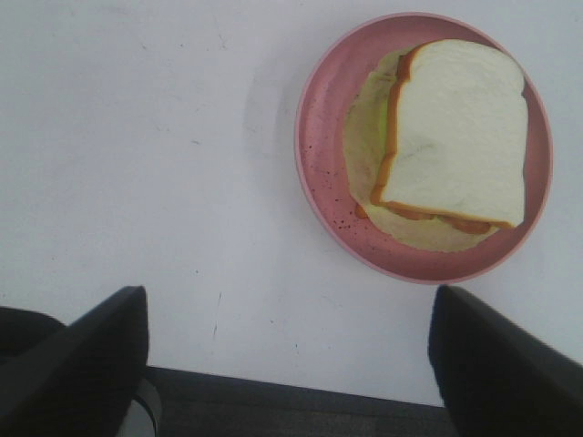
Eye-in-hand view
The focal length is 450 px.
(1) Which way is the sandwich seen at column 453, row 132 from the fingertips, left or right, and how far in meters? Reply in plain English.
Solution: Roughly 0.120 metres right.
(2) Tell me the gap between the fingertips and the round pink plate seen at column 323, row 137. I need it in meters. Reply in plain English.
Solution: Something like 0.255 metres.
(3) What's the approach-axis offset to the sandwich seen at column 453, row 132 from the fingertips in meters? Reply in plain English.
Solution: That'd be 0.219 metres.
